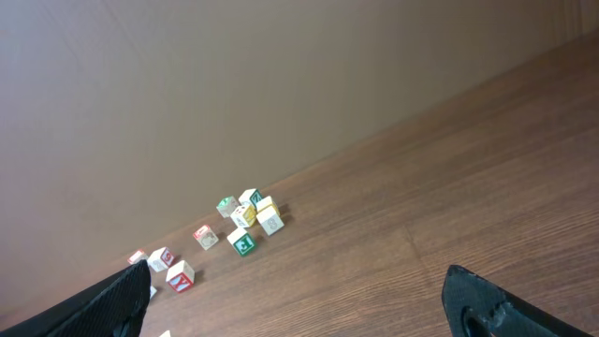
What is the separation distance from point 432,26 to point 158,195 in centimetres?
63.9

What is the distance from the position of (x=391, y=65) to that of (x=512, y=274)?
41.8cm

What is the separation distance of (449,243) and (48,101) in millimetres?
707

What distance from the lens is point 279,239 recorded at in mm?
465

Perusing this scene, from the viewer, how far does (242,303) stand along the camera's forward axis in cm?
38.3

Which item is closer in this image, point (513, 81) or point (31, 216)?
point (513, 81)

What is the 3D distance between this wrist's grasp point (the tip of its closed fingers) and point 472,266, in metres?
0.249

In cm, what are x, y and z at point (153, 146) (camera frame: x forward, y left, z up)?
(61.3, 28.9, 4.3)

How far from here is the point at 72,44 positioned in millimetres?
529

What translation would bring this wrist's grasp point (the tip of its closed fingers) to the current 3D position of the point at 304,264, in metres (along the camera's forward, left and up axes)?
(0.293, -0.010, -0.089)

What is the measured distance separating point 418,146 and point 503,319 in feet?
1.509

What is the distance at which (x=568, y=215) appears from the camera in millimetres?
272

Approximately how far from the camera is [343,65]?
561 millimetres

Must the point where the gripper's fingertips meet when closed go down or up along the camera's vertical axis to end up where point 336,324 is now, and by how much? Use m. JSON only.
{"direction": "down", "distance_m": 0.118}

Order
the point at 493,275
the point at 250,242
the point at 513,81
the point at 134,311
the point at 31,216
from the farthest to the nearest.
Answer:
the point at 31,216 > the point at 513,81 > the point at 250,242 > the point at 493,275 > the point at 134,311

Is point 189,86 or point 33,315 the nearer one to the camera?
point 189,86

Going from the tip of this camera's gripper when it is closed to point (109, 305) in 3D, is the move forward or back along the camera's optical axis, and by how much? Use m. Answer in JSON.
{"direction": "back", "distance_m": 0.020}

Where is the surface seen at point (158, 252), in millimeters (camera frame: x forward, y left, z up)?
(564, 258, -158)

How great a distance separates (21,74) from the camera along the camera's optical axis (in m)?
0.546

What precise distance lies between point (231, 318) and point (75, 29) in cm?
54.2

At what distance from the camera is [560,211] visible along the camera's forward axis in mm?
279

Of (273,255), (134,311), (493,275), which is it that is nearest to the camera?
(134,311)

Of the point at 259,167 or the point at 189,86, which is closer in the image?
the point at 189,86

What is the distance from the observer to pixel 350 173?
1.737 ft

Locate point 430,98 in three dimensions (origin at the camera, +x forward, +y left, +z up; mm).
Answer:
(591, -261, 135)

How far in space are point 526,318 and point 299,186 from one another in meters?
0.522

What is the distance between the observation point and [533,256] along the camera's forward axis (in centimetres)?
25.6
